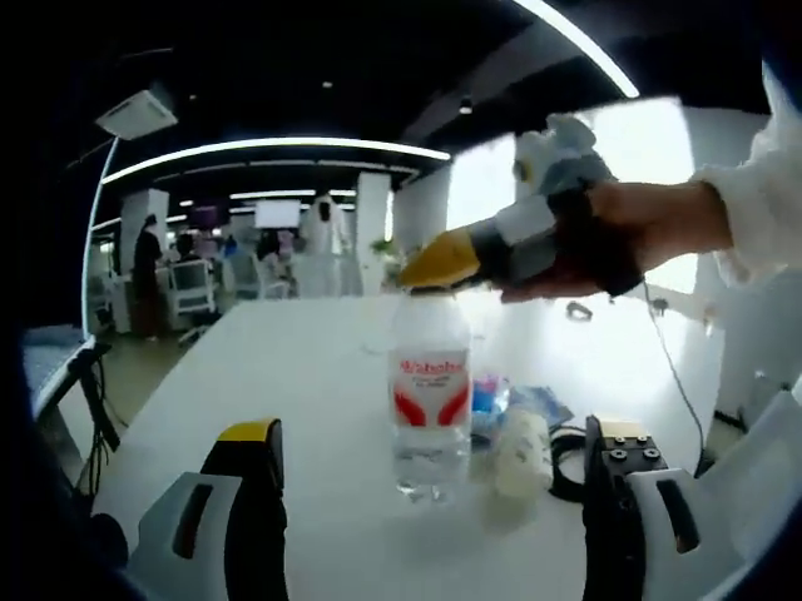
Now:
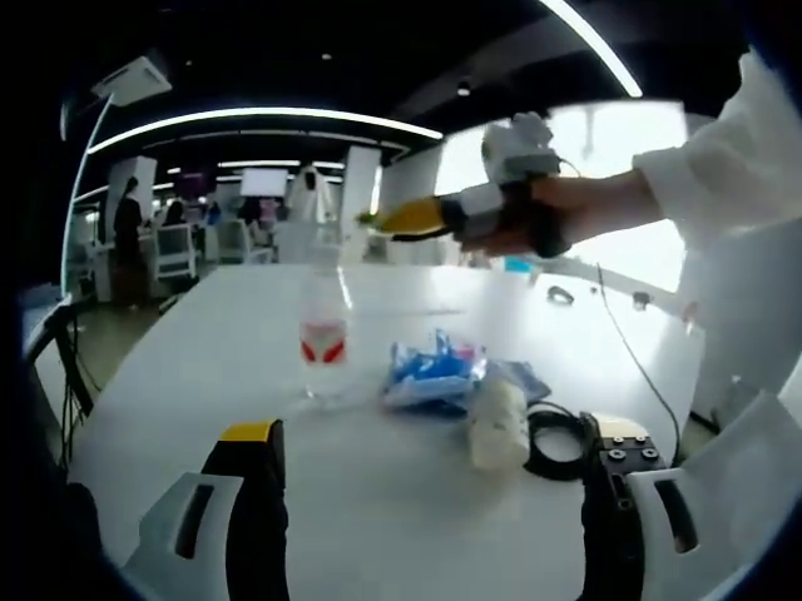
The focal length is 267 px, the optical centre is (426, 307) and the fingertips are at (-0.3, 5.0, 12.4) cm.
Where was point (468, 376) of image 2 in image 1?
[490, 409]
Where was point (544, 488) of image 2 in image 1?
[566, 511]
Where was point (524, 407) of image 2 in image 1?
[546, 435]
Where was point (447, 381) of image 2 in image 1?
[471, 414]
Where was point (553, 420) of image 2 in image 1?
[575, 442]
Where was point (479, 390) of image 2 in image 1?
[502, 422]
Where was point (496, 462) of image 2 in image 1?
[520, 491]
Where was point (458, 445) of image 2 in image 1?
[483, 476]
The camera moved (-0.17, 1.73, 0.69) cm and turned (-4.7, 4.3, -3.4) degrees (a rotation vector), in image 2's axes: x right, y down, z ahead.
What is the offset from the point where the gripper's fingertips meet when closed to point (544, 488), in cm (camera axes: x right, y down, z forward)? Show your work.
Match in image 1: (566, 511)
Lens distortion: too large to triangulate
Depth by eye: about 19.2 cm
Right of the camera: about 11.3 cm
Down from the camera: about 17.3 cm
Offset = (right, down, depth) - fingertips = (11.3, 17.3, 19.2) - (-0.3, 5.0, 12.4) = (11.6, 12.3, 6.8) cm
Would closing now pinch that exact spot? no
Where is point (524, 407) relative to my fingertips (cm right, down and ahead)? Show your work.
Match in image 1: (546, 435)
Lens distortion: too large to triangulate
Depth by eye: about 23.7 cm
Right of the camera: about 9.7 cm
Down from the camera: about 9.9 cm
Offset = (right, down, depth) - fingertips = (9.7, 9.9, 23.7) - (-0.3, 5.0, 12.4) = (10.0, 4.9, 11.3) cm
Would closing now pinch that exact spot? no
